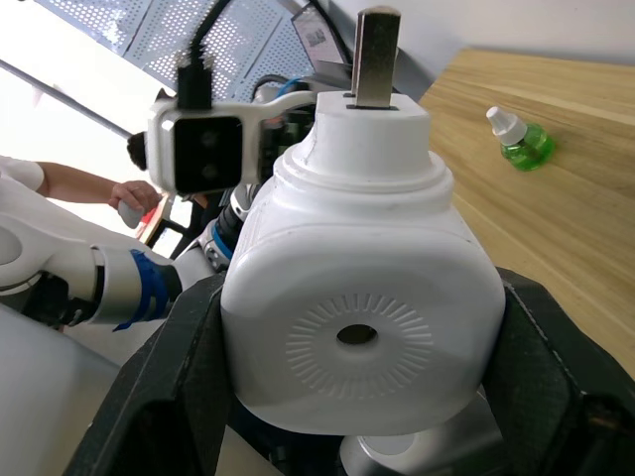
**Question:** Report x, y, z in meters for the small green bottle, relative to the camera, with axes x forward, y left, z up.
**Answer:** [0.393, -0.214, 0.092]

